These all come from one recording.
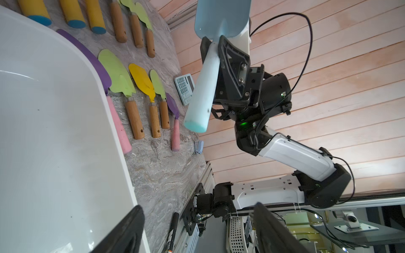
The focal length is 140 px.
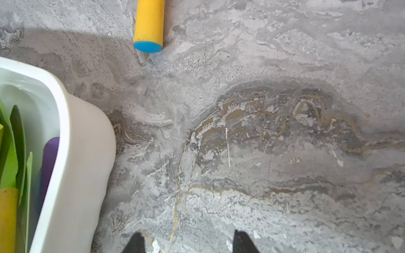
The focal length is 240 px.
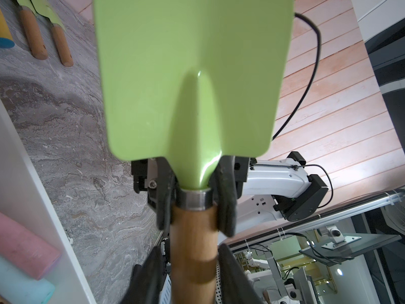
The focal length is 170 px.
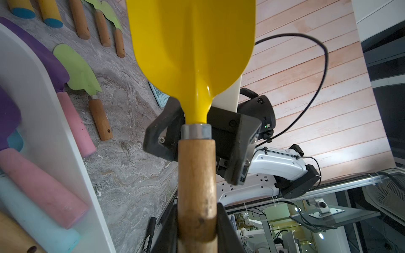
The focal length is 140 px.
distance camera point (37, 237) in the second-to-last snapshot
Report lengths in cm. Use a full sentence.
Point (37, 237) in the second-to-last snapshot lies at roughly 15.5 cm from the camera.

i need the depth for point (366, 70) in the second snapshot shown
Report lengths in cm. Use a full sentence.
Relative to the camera, point (366, 70) in the second snapshot shown sits at a depth of 15.7 cm.

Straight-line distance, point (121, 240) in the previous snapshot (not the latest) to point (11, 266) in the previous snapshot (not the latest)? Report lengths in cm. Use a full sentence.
The segment joining point (121, 240) in the previous snapshot (not the latest) and point (11, 266) in the previous snapshot (not the latest) has a length of 22.3 cm.

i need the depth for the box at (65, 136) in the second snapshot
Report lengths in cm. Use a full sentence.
The box at (65, 136) in the second snapshot has a depth from the camera of 13.8 cm.

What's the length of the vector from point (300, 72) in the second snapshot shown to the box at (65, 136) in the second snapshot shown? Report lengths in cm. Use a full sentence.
A string stretched from point (300, 72) in the second snapshot shown to the box at (65, 136) in the second snapshot shown would measure 16.0 cm.

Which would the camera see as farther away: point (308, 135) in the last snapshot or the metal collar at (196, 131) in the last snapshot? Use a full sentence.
Ranking point (308, 135) in the last snapshot and the metal collar at (196, 131) in the last snapshot by depth, the farther comes out as point (308, 135) in the last snapshot.

